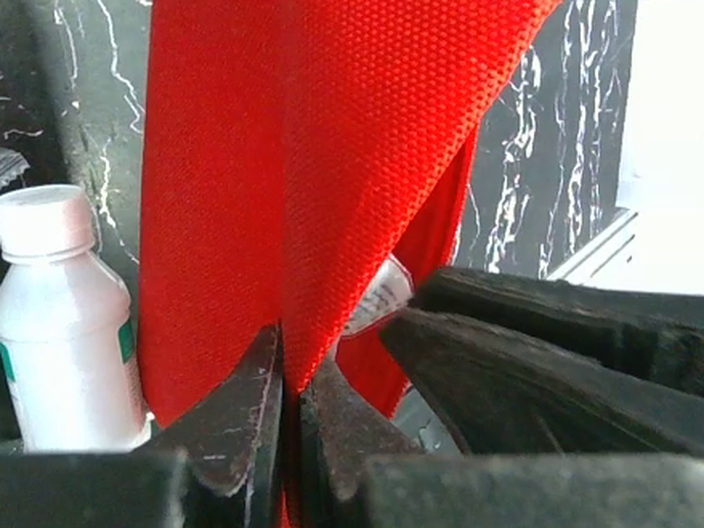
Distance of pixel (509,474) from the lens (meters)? about 0.034 meters
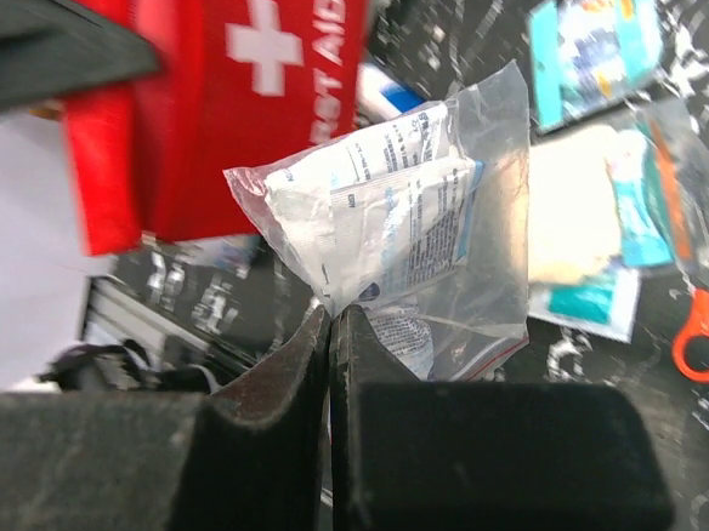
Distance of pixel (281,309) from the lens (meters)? about 0.444 meters
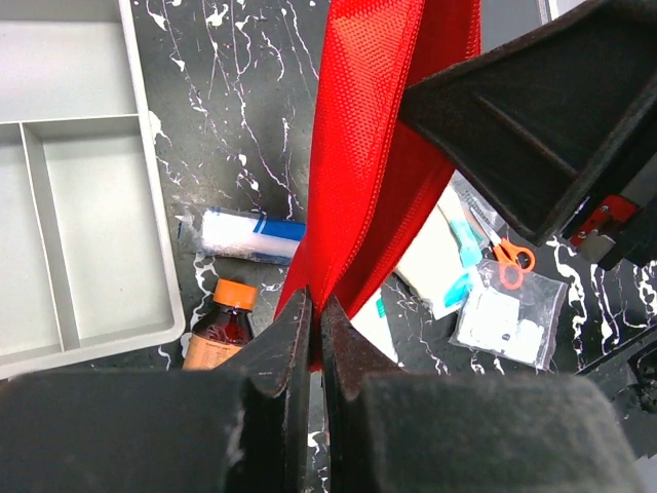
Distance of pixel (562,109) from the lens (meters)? about 0.115 meters
